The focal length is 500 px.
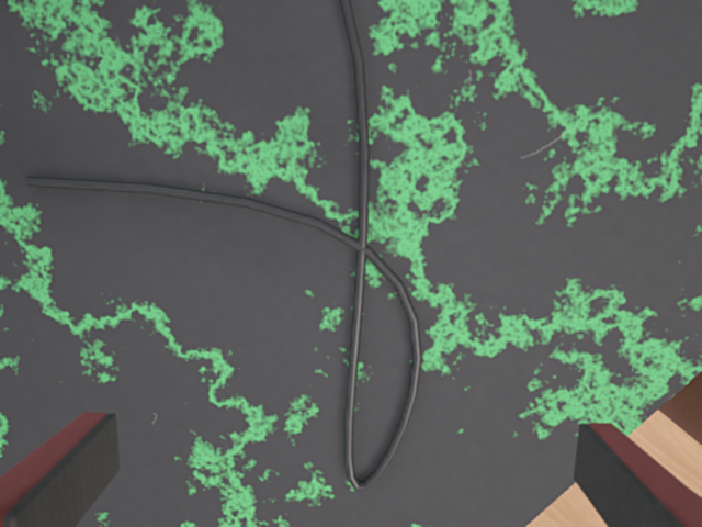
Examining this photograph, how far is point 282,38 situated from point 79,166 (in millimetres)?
96

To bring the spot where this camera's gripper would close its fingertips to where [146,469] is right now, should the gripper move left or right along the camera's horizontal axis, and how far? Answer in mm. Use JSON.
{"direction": "left", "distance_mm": 91}

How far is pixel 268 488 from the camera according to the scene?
221 mm

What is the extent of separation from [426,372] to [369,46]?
0.131 meters

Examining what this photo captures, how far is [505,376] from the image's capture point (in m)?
0.207

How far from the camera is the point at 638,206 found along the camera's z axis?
193 mm

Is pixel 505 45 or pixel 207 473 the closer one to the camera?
pixel 505 45

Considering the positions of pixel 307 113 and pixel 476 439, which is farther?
pixel 476 439

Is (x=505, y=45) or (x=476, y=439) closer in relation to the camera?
(x=505, y=45)

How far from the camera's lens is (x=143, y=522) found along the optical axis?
0.227m

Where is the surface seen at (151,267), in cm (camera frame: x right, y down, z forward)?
(-8.2, 0.2, 20.6)

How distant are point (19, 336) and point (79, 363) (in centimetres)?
2.8

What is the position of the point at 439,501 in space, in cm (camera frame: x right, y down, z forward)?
(3.9, 10.4, 21.9)

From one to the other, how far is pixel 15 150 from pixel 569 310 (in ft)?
0.761

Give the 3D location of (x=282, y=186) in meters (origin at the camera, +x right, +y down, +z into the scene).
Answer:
(-0.027, -0.031, 0.197)

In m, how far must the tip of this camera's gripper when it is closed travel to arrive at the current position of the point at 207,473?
0.137

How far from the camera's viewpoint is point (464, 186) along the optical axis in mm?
194

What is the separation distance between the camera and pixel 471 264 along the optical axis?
0.200 m

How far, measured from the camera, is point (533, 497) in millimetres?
216

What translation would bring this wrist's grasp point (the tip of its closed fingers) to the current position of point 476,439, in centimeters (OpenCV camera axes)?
(5.5, 3.4, 10.1)

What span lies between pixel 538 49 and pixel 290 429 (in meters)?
0.182

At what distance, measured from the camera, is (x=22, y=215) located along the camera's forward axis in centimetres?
20.4

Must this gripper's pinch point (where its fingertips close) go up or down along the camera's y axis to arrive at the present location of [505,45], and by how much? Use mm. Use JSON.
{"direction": "up", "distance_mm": 122}

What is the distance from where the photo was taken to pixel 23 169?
7.90 inches

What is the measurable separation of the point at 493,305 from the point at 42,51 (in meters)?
0.203
